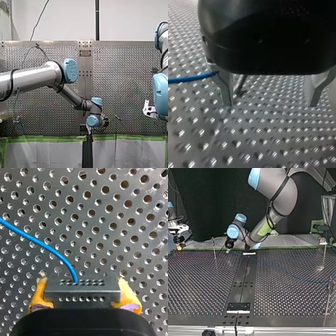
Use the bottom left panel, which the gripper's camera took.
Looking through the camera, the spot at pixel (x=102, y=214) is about 0.237 m away.
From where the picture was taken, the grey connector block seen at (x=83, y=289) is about 0.110 m away.
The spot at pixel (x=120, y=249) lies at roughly 0.249 m from the camera.
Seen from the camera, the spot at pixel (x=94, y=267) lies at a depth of 0.262 m.
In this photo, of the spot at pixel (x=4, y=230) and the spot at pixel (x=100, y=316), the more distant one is the spot at pixel (x=4, y=230).
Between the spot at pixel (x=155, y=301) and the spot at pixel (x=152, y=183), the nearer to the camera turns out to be the spot at pixel (x=152, y=183).
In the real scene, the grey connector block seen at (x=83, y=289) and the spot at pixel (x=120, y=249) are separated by 0.147 m, point to point.
